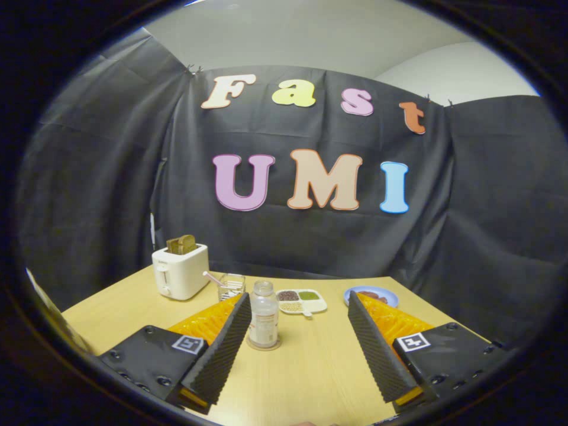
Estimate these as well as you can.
Need depth of the round coaster located at <264, 347> from the camera.
(a) 31.8 cm
(b) 66.5 cm
(c) 139.4 cm
(d) 292.1 cm
(a)
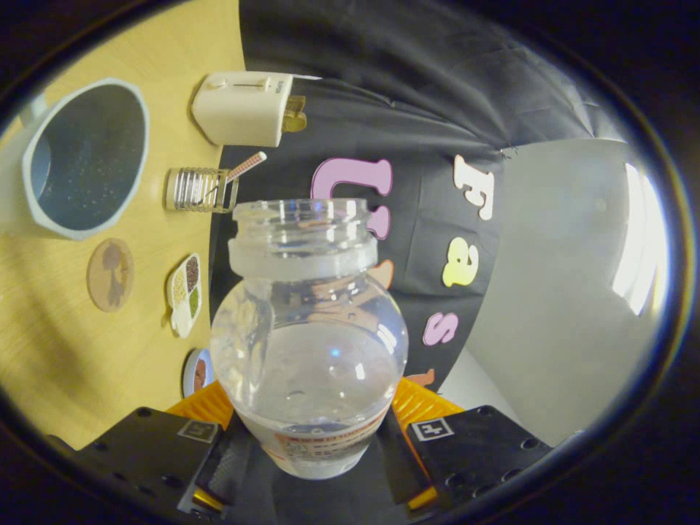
Need depth of the straw located at <244, 168> from the camera.
(a) 12.9 cm
(b) 26.6 cm
(c) 55.0 cm
(d) 6.3 cm
(b)
